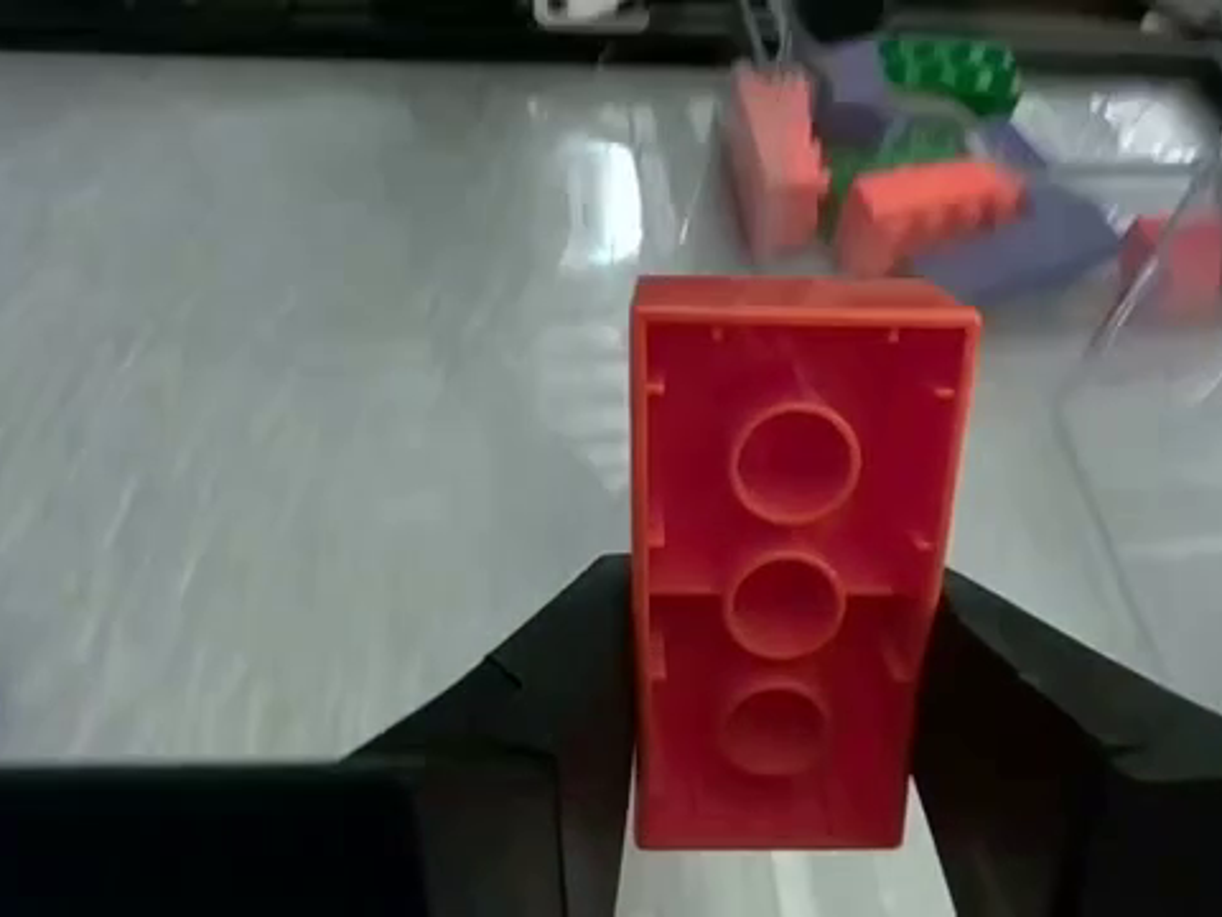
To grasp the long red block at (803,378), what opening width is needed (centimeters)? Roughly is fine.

3 centimeters

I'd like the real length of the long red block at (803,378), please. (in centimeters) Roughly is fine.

6 centimeters

